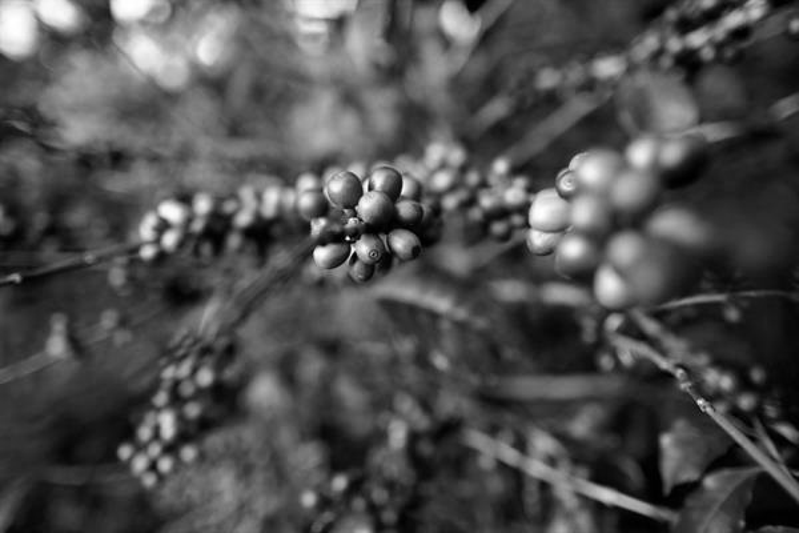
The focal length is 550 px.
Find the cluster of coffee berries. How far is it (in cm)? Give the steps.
Location: (623, 220)
Endpoints: (557, 271), (706, 155)
Size in pixels = sqrt((706 - 557)**2 + (271 - 155)**2) = 189 px
Physical size ~ 4.1 cm
Distance from the camera = focal length * physical size / size in pixels = 550 * 4.1 / 189 = 11.9 cm
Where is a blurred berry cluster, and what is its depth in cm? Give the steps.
Location: (183, 405)
Endpoints: (139, 479), (225, 336)
Size in pixels = sqrt((225 - 139)**2 + (479 - 336)**2) = 167 px
Physical size ~ 7.3 cm
Distance from the camera = focal length * physical size / size in pixels = 550 * 7.3 / 167 = 24.0 cm
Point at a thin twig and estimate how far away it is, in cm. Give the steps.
Location: (562, 477)
Endpoints: (464, 437), (674, 520)
Size in pixels = sqrt((674 - 464)**2 + (520 - 437)**2) = 226 px
Physical size ~ 11.0 cm
Distance from the camera = focal length * physical size / size in pixels = 550 * 11.0 / 226 = 26.8 cm
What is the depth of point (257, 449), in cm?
36.8
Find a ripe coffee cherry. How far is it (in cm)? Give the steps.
Location: (683, 231)
Endpoints: (649, 217), (721, 247)
Size in pixels = sqrt((721 - 649)**2 + (247 - 217)**2) = 78 px
Physical size ~ 1.6 cm
Distance from the camera = focal length * physical size / size in pixels = 550 * 1.6 / 78 = 11.3 cm
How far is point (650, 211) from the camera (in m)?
0.120
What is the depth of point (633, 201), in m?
0.117
